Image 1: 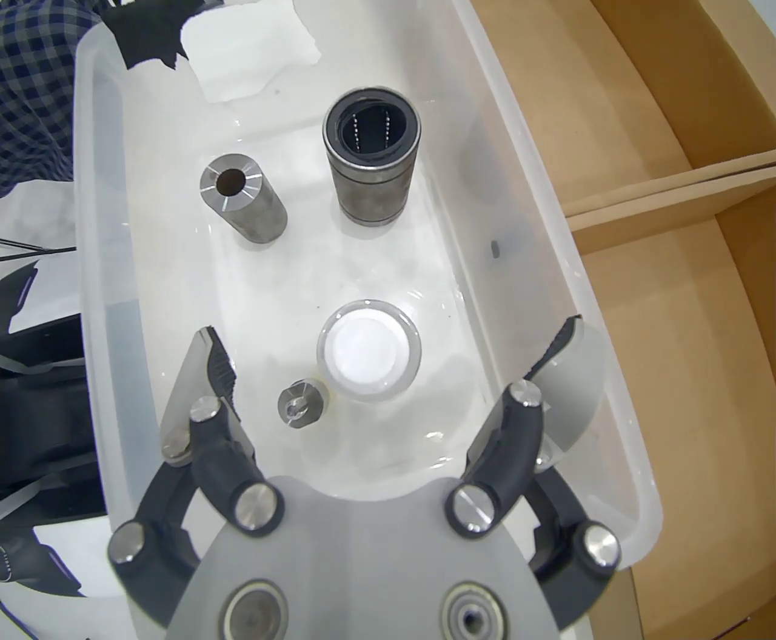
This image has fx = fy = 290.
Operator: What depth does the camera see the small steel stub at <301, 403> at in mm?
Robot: 150mm.
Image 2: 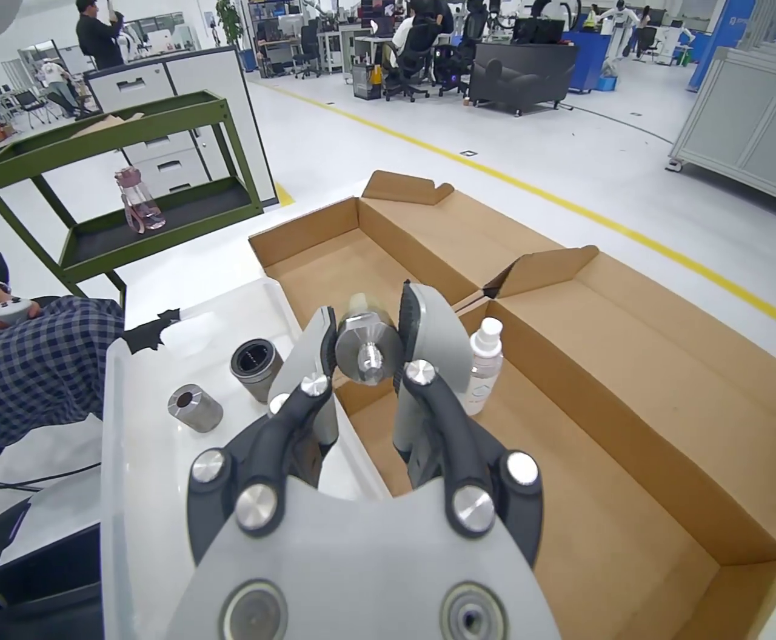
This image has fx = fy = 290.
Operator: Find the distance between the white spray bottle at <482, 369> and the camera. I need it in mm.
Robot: 247mm.
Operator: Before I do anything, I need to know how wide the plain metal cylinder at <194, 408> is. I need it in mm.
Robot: 37mm.
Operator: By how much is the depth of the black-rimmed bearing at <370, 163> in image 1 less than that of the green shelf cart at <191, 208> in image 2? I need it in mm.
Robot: 944mm.
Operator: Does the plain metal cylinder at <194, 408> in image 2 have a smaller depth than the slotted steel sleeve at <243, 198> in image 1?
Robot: Nope.
